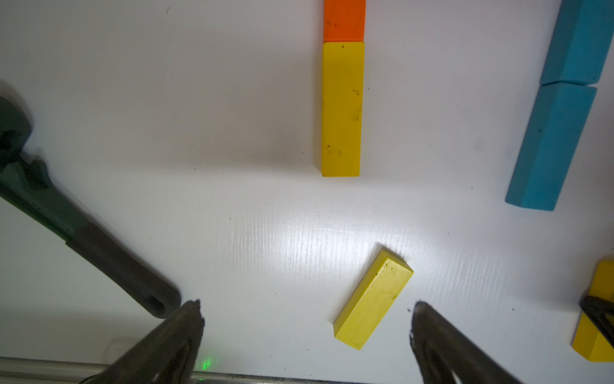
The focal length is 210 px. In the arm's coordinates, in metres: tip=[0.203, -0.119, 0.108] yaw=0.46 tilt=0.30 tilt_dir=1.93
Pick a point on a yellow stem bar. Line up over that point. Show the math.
Yellow stem bar: at (341, 109)
Going straight down, the gripper lands at: (303, 230)
Error right in the image ≈ 0.029 m
Error up in the image ≈ 0.094 m
Image right, in the arm's axes = (cos(yaw), sin(yaw)) = (cos(0.46), sin(0.46)) = (0.896, 0.444)
Image up, in the arm's axes = (-sin(yaw), cos(yaw)) = (-0.444, 0.896)
Move = error right × image right + error up × image up = 0.029 × (0.896, 0.444) + 0.094 × (-0.444, 0.896) = (-0.016, 0.097) m
Goal = tip + move = (0.203, -0.119) + (-0.016, 0.097) = (0.187, -0.022) m
Length of the move = √((-0.016)² + 0.097²) = 0.098 m
Already lined up (within 0.02 m)? 0.098 ≥ 0.02, so no
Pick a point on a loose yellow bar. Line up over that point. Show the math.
Loose yellow bar: at (372, 299)
Going straight down, the gripper lands at: (303, 230)
Error right in the image ≈ 0.060 m
Error up in the image ≈ -0.057 m
Image right, in the arm's axes = (cos(yaw), sin(yaw)) = (cos(0.46), sin(0.46)) = (0.896, 0.444)
Image up, in the arm's axes = (-sin(yaw), cos(yaw)) = (-0.444, 0.896)
Move = error right × image right + error up × image up = 0.060 × (0.896, 0.444) + (-0.057) × (-0.444, 0.896) = (0.079, -0.024) m
Goal = tip + move = (0.203, -0.119) + (0.079, -0.024) = (0.282, -0.143) m
Length of the move = √(0.079² + (-0.024)²) = 0.083 m
Already lined up (within 0.02 m)? 0.083 ≥ 0.02, so no
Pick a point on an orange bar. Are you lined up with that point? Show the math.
Orange bar: at (344, 20)
Going straight down, the gripper lands at: (303, 230)
Error right in the image ≈ 0.029 m
Error up in the image ≈ 0.149 m
Image right, in the arm's axes = (cos(yaw), sin(yaw)) = (cos(0.46), sin(0.46)) = (0.896, 0.444)
Image up, in the arm's axes = (-sin(yaw), cos(yaw)) = (-0.444, 0.896)
Move = error right × image right + error up × image up = 0.029 × (0.896, 0.444) + 0.149 × (-0.444, 0.896) = (-0.040, 0.146) m
Goal = tip + move = (0.203, -0.119) + (-0.040, 0.146) = (0.163, 0.027) m
Length of the move = √((-0.040)² + 0.146²) = 0.151 m
Lined up (within 0.02 m)? 0.151 ≥ 0.02, so no
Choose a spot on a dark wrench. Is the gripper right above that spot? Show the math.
Dark wrench: at (99, 253)
Going straight down, the gripper lands at: (303, 230)
Error right in the image ≈ -0.174 m
Error up in the image ≈ -0.013 m
Image right, in the arm's axes = (cos(yaw), sin(yaw)) = (cos(0.46), sin(0.46)) = (0.896, 0.444)
Image up, in the arm's axes = (-sin(yaw), cos(yaw)) = (-0.444, 0.896)
Move = error right × image right + error up × image up = -0.174 × (0.896, 0.444) + (-0.013) × (-0.444, 0.896) = (-0.150, -0.089) m
Goal = tip + move = (0.203, -0.119) + (-0.150, -0.089) = (0.053, -0.208) m
Length of the move = √((-0.150)² + (-0.089)²) = 0.174 m
Lined up (within 0.02 m)? 0.174 ≥ 0.02, so no
